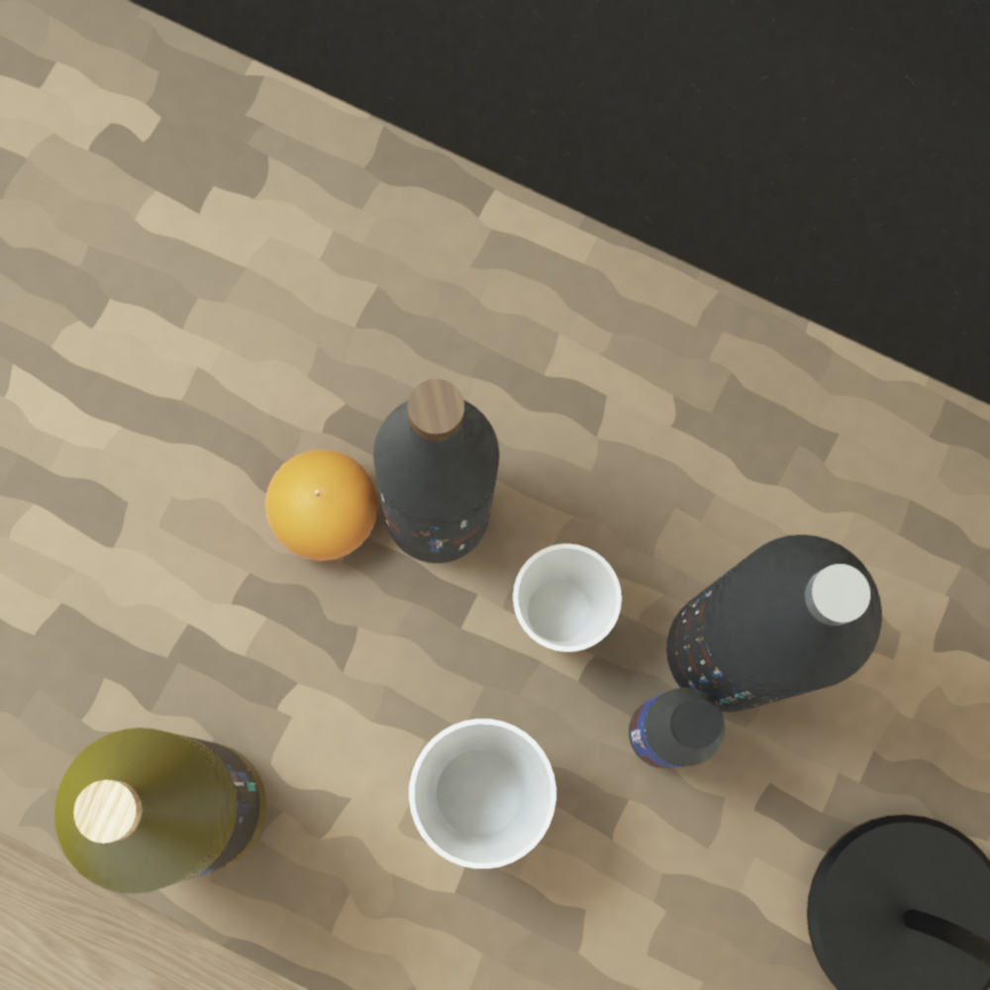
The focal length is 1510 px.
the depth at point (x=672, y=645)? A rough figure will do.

1046 mm.

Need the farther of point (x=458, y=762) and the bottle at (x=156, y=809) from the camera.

Point (x=458, y=762).

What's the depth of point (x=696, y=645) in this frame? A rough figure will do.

954 mm.

